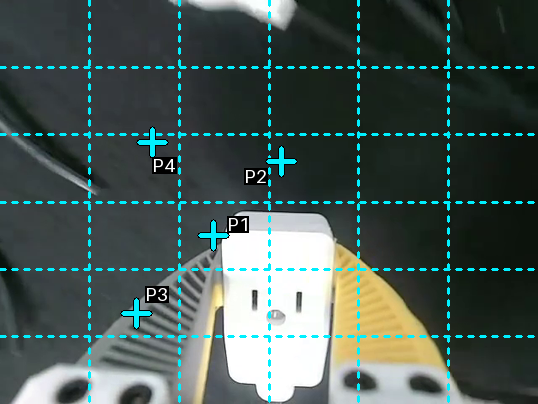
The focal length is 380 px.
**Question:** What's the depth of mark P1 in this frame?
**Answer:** 16.1cm

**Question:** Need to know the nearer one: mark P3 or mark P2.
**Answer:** Mark P3

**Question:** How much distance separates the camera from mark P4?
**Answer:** 14.9cm

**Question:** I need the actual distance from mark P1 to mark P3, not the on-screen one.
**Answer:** 6.8cm

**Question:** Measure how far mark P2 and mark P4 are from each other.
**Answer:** 5.0cm

